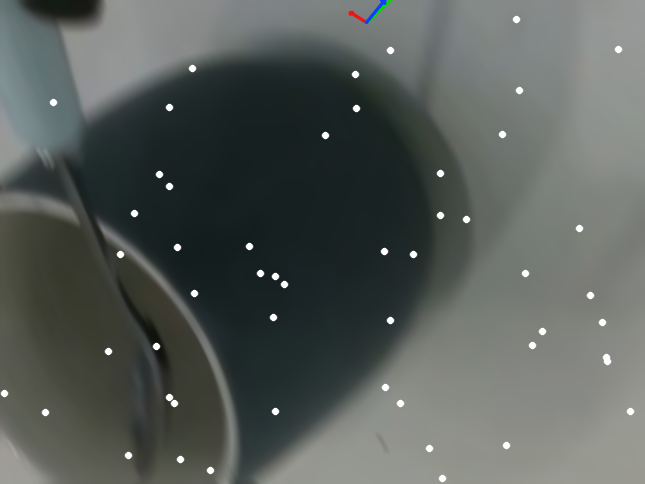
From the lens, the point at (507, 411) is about 27 cm away.
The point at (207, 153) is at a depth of 20 cm.
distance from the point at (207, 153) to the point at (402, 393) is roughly 11 cm
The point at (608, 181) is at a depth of 23 cm.
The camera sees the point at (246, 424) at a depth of 19 cm.
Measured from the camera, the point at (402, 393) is 28 cm away.
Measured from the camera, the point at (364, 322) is 21 cm away.
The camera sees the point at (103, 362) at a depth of 24 cm.
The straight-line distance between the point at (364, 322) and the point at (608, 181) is 7 cm.
